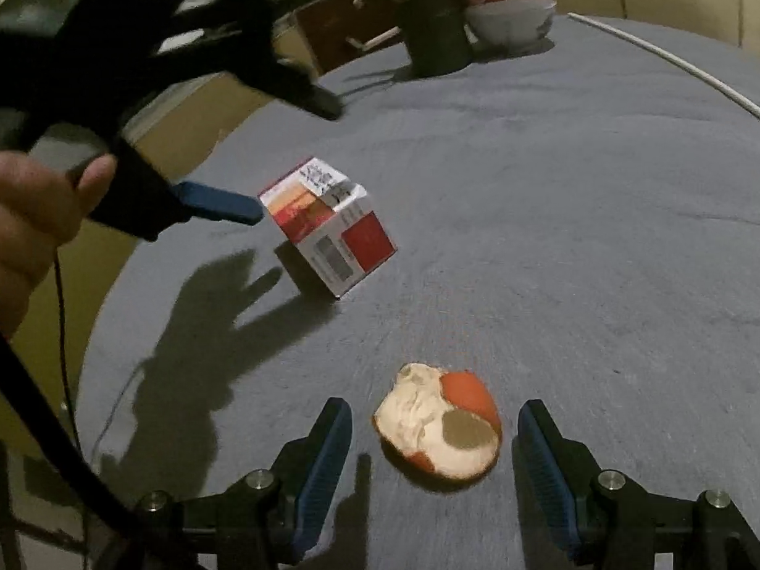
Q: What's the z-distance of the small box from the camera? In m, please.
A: 0.178 m
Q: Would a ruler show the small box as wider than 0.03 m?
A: Yes
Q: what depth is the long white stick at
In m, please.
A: 0.266 m
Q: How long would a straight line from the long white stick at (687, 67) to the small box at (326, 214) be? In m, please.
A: 0.386 m
